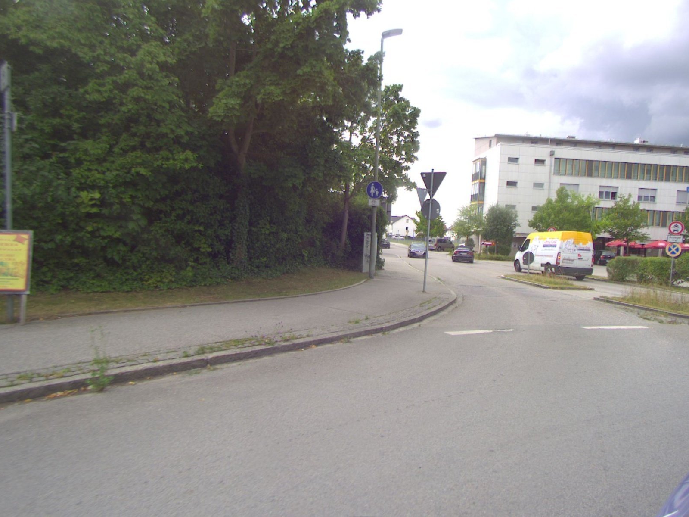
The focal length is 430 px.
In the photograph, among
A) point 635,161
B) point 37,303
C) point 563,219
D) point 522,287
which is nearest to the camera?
point 37,303

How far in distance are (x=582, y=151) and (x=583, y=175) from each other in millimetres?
2852

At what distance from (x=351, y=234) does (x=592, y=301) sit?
1027 cm

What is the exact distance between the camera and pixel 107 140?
28.3 feet

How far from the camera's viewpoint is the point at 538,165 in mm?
51535

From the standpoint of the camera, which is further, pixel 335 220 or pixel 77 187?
pixel 335 220

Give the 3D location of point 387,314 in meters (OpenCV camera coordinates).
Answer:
(0.81, 1.01, 8.04)

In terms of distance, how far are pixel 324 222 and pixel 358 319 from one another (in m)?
11.6

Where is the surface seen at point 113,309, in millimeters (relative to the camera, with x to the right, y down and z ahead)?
(-3668, 788, 6981)

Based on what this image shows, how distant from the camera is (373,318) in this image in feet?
24.8

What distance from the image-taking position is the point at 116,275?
8.63 m

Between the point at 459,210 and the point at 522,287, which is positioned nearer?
the point at 522,287

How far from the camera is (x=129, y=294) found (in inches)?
325

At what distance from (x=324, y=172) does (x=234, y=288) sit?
3297 millimetres

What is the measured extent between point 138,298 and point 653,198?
62182mm

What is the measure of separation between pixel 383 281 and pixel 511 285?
5.72 m

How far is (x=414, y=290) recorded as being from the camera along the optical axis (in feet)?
39.7

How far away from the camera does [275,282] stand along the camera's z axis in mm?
11182

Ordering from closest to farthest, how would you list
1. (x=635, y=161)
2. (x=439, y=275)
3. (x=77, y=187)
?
(x=77, y=187), (x=439, y=275), (x=635, y=161)

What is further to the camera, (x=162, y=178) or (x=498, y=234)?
(x=498, y=234)

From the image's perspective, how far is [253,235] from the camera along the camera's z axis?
11.4 metres

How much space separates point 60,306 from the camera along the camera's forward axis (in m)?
6.99

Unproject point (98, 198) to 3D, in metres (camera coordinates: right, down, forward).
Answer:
(-4.82, -1.13, 8.63)
